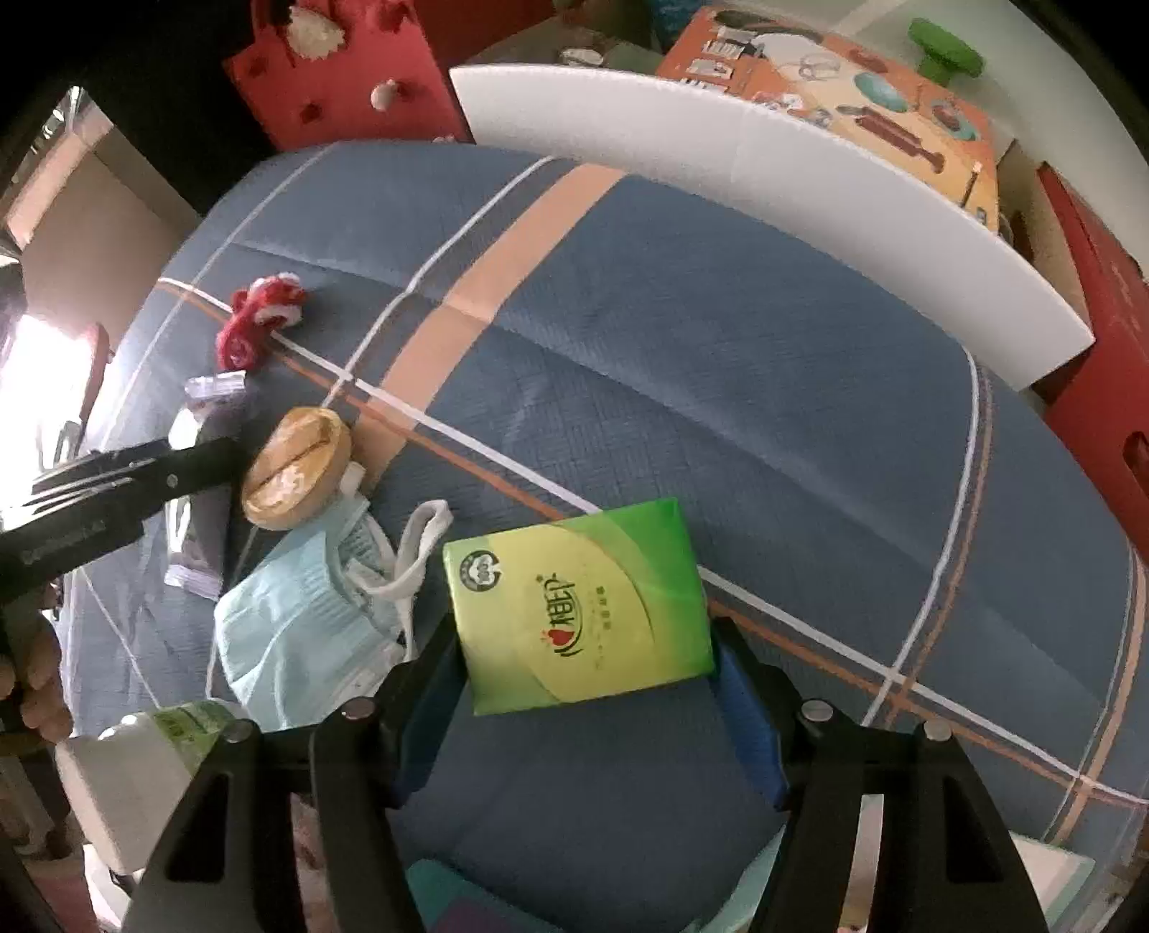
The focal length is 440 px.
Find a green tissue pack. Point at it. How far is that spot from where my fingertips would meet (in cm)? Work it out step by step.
Where the fingertips would meet: at (586, 626), depth ≈ 12.9 cm
Green tissue pack: at (578, 607), depth ≈ 10.7 cm
Forward = object depth - fingertip depth = 10.7 - 12.9 = -2.2 cm
Right of the fingertips ≈ -0.2 cm
Down from the fingertips ≈ -1.1 cm
Straight-line distance = √(forward² + right² + down²) = √((-2.2)² + (-0.2)² + (-1.1)²) = 2.5 cm
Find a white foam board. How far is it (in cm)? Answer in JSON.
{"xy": [755, 187], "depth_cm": 17.2}
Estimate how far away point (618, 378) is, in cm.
14.8
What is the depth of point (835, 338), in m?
0.14
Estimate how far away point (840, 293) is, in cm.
15.0
